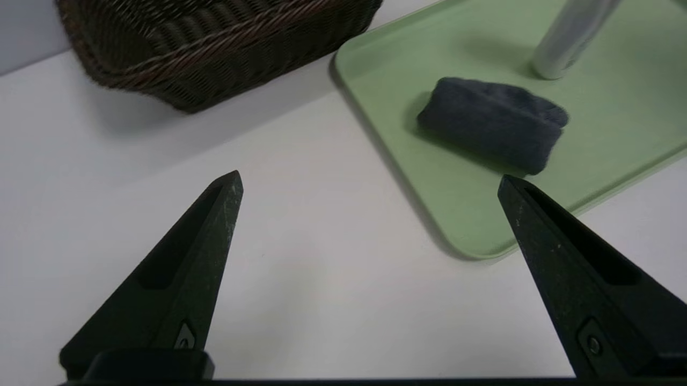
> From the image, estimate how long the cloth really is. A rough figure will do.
roughly 11 centimetres
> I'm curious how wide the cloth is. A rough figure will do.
roughly 7 centimetres
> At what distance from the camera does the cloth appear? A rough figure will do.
roughly 29 centimetres
